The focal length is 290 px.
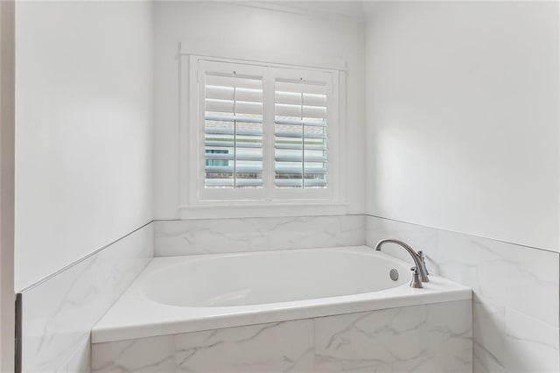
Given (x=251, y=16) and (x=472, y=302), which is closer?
(x=472, y=302)

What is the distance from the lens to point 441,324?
4.24 ft

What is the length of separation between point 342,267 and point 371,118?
1.11m

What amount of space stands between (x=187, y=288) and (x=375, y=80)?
6.25 ft

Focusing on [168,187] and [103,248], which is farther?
[168,187]

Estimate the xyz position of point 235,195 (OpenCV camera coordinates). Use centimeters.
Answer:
(-31, 6, 202)

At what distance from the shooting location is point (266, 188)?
206cm

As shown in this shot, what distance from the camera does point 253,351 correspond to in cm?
108

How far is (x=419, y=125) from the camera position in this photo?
5.52 feet

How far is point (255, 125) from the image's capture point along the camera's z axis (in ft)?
6.73

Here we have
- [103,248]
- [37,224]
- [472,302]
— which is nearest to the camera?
[37,224]

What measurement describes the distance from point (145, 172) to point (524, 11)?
191cm

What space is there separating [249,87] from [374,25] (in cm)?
103

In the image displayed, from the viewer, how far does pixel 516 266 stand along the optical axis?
1.12 meters

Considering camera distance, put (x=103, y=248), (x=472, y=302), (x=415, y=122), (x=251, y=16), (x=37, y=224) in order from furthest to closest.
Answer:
(x=251, y=16) > (x=415, y=122) > (x=472, y=302) > (x=103, y=248) > (x=37, y=224)

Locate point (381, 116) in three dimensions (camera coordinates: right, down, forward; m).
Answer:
(0.71, -0.50, 2.06)

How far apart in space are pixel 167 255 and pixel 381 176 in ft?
5.11

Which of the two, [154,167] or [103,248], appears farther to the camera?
[154,167]

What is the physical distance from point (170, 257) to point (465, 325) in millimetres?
1663

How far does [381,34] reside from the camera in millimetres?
2051

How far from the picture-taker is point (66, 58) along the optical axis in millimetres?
811

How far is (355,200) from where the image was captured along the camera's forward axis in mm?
2240

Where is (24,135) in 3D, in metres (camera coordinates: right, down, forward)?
(-0.54, -0.11, 0.62)
